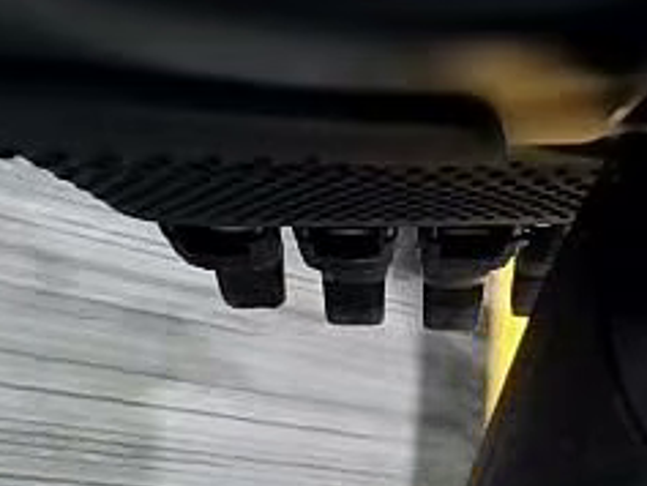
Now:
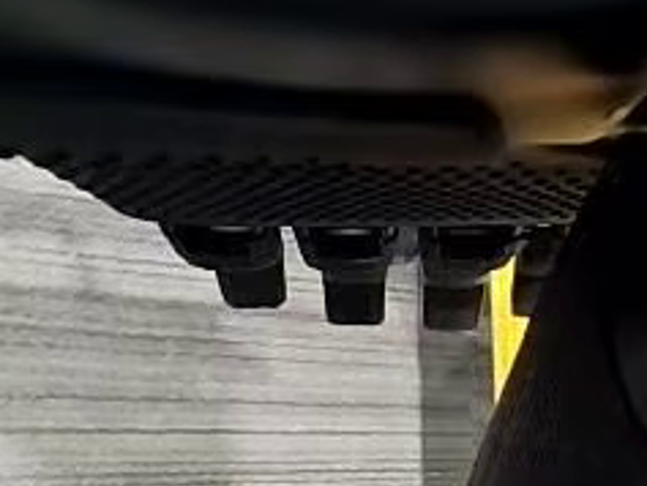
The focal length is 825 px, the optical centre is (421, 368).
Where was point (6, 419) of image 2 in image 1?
[26, 376]
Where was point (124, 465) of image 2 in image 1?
[130, 435]
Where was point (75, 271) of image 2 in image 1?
[107, 246]
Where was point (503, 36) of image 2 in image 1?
on the gripper
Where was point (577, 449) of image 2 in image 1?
on the gripper
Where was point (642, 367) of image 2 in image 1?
on the gripper
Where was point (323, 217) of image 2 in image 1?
on the gripper
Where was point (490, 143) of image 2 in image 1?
on the gripper
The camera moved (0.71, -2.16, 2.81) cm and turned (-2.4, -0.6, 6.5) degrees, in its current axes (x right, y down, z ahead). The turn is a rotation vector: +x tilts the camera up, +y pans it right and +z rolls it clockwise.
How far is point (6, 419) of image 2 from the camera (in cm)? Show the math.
In image 1: (26, 376)
Lens distortion: small
Corrected for the turn = (26, 376) rotated by (2.4, 0.6, -6.5) degrees = (38, 385)
Parallax in y = 385 - 419 = -34 px
Pixels from centre = 385 - 368 = 17 px
Depth = (focal length * move down - pixels from centre * move ahead) / parallax = (825 * (-2.16) - 17 * 2.81) / (-34) = (-1782 - 47.77) / (-34) = -1829.77 / (-34) = 53.8 cm
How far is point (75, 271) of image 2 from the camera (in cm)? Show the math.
In image 1: (107, 246)
Lens distortion: small
Corrected for the turn = (107, 246) rotated by (2.4, 0.6, -6.5) degrees = (101, 247)
Parallax in x = 101 - 75 = 26 px
Pixels from centre = 101 - 421 = -320 px
Depth = (focal length * move right - pixels from centre * move ahead) / parallax = (825 * 0.71 - (-320) * 2.81) / 26 = (585.75 - (-899.2)) / 26 = 1484.95 / 26 = 57.1 cm
